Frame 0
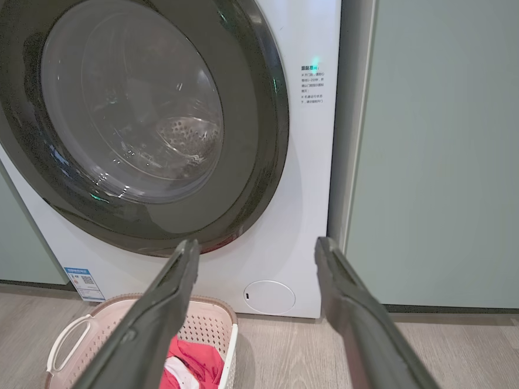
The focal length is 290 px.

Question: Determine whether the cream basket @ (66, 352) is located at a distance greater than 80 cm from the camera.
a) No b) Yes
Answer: a) No

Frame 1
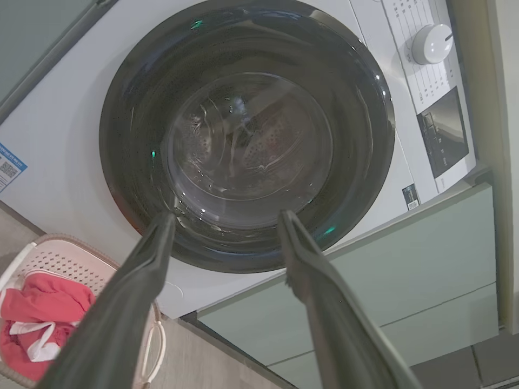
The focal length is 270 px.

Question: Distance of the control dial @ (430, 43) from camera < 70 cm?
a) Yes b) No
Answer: a) Yes

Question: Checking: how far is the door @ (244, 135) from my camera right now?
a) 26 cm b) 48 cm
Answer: b) 48 cm

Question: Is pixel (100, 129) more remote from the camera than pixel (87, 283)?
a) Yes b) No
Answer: b) No

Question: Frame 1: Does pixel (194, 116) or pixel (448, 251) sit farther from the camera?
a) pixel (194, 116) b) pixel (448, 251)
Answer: b) pixel (448, 251)

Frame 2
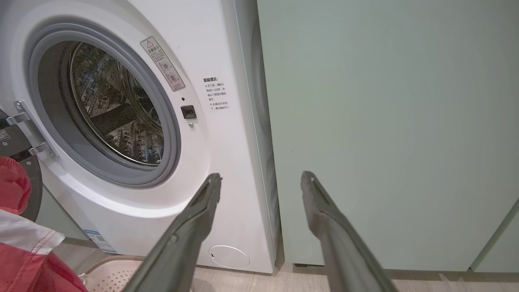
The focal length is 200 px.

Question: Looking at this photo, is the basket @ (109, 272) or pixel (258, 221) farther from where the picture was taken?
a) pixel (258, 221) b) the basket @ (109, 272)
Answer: b) the basket @ (109, 272)

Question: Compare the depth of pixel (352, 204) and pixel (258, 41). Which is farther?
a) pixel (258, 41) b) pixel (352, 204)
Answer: b) pixel (352, 204)

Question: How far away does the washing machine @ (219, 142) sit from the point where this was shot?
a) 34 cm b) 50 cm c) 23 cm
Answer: a) 34 cm

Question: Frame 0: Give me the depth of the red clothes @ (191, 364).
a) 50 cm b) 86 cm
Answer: a) 50 cm

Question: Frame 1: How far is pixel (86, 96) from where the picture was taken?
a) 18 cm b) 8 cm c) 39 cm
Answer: c) 39 cm

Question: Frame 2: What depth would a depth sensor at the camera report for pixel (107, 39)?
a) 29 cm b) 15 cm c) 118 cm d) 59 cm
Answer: a) 29 cm

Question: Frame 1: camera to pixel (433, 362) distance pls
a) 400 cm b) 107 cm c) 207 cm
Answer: b) 107 cm

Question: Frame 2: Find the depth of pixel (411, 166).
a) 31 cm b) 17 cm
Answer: a) 31 cm

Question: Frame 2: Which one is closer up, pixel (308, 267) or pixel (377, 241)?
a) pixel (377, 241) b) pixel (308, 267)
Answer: a) pixel (377, 241)

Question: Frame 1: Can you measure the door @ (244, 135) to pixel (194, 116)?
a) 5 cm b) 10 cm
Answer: b) 10 cm

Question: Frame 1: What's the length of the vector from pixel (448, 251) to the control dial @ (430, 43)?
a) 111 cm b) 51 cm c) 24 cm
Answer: b) 51 cm

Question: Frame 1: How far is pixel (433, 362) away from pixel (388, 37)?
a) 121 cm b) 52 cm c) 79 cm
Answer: a) 121 cm

